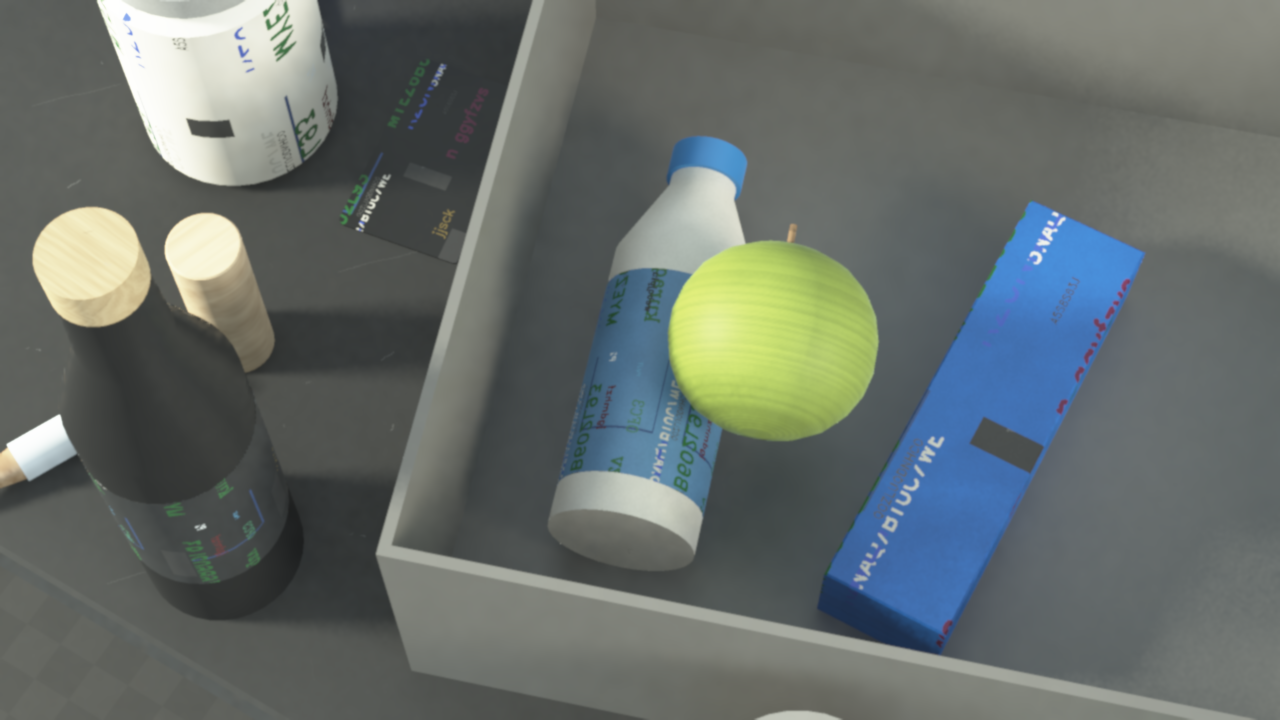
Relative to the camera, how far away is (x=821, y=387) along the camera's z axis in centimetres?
75.3

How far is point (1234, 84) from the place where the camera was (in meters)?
0.88

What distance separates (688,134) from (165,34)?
0.732 ft

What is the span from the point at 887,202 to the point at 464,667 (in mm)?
261

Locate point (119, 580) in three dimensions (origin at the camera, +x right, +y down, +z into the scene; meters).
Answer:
(-0.196, 0.083, 0.829)

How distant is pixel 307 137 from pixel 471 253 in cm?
16.7

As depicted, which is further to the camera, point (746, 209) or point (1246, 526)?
point (746, 209)

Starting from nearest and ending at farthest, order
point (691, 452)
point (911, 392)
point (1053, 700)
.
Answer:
point (1053, 700) < point (691, 452) < point (911, 392)

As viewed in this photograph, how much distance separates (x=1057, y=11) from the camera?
2.841 feet

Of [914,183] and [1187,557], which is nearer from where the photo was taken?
[1187,557]

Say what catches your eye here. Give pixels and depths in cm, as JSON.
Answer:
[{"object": "cylinder", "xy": [221, 284], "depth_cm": 80.2}, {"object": "card", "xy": [429, 163], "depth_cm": 90.8}]

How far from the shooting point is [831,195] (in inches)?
35.37

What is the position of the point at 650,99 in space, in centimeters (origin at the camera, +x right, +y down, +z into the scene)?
(0.4, -10.9, 91.9)

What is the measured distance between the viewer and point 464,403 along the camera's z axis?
0.79 meters

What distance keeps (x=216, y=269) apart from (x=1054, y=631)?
336 mm

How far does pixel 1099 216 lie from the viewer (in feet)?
2.93

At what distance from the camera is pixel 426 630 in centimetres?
76.6

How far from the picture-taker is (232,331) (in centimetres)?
83.5
